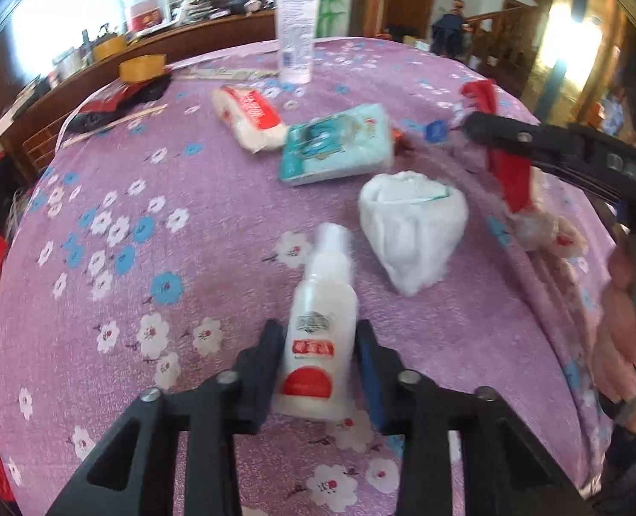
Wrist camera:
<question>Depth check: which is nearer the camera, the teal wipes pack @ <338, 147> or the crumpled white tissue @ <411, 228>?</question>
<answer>the crumpled white tissue</answer>
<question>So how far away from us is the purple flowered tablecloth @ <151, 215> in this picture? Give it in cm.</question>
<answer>around 16.7 cm</answer>
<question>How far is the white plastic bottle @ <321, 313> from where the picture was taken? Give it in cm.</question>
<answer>around 10.6 cm</answer>
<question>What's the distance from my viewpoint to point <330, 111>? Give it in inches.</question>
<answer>around 10.0 in</answer>
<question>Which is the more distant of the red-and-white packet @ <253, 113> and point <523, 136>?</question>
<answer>the red-and-white packet @ <253, 113></answer>
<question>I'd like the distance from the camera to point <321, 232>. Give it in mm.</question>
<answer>around 144 mm</answer>
